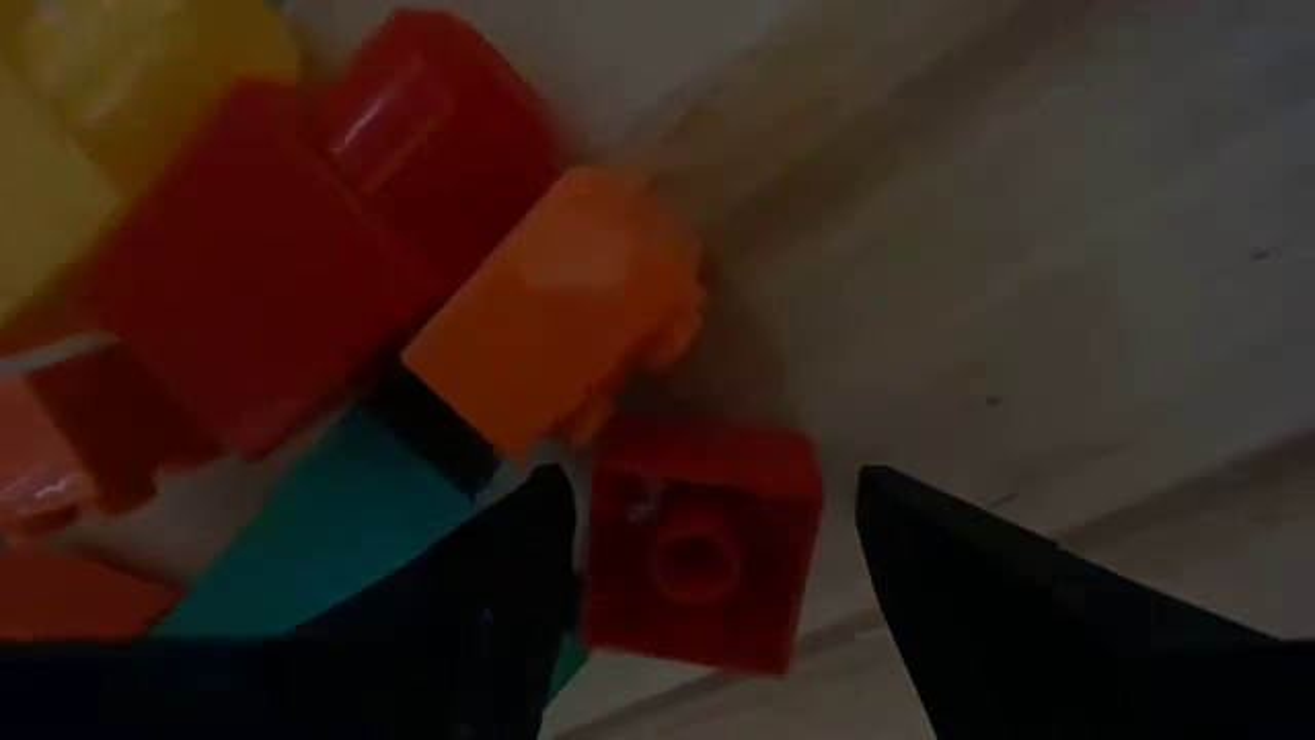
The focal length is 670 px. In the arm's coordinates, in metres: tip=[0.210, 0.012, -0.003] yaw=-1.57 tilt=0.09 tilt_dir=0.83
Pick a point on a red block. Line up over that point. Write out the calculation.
Red block: at (705, 510)
Where the gripper would land: (723, 491)
Error right in the image ~ -0.003 m
Error up in the image ~ 0.004 m
Image right, in the arm's axes = (cos(yaw), sin(yaw)) = (cos(-1.57), sin(-1.57)) = (0.001, -1.000)
Image up, in the arm's axes = (-sin(yaw), cos(yaw)) = (1.000, 0.001)
Move = error right * image right + error up * image up = -0.003 * (0.001, -1.000) + 0.004 * (1.000, 0.001) = (0.004, 0.003) m
Target = tip + move = (0.210, 0.012) + (0.004, 0.003) = (0.214, 0.015) m
Distance to move = sqrt(0.004**2 + 0.003**2) = 0.005 m
Already lined up (within 0.02 m)? 0.005 < 0.02, so yes
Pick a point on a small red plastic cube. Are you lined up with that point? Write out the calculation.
Small red plastic cube: at (436, 132)
Where the gripper would land: (723, 491)
Error right in the image ~ -0.035 m
Error up in the image ~ 0.054 m
Image right, in the arm's axes = (cos(yaw), sin(yaw)) = (cos(-1.57), sin(-1.57)) = (0.001, -1.000)
Image up, in the arm's axes = (-sin(yaw), cos(yaw)) = (1.000, 0.001)
Move = error right * image right + error up * image up = -0.035 * (0.001, -1.000) + 0.054 * (1.000, 0.001) = (0.054, 0.035) m
Target = tip + move = (0.210, 0.012) + (0.054, 0.035) = (0.264, 0.047) m
Distance to move = sqrt(0.054**2 + 0.035**2) = 0.064 m
Lined up (within 0.02 m)? 0.064 >= 0.02, so no
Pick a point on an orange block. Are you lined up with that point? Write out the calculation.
Orange block: at (572, 311)
Where the gripper would land: (723, 491)
Error right in the image ~ -0.019 m
Error up in the image ~ 0.035 m
Image right, in the arm's axes = (cos(yaw), sin(yaw)) = (cos(-1.57), sin(-1.57)) = (0.001, -1.000)
Image up, in the arm's axes = (-sin(yaw), cos(yaw)) = (1.000, 0.001)
Move = error right * image right + error up * image up = -0.019 * (0.001, -1.000) + 0.035 * (1.000, 0.001) = (0.035, 0.019) m
Target = tip + move = (0.210, 0.012) + (0.035, 0.019) = (0.245, 0.031) m
Distance to move = sqrt(0.035**2 + 0.019**2) = 0.040 m
Lined up (within 0.02 m)? 0.040 >= 0.02, so no
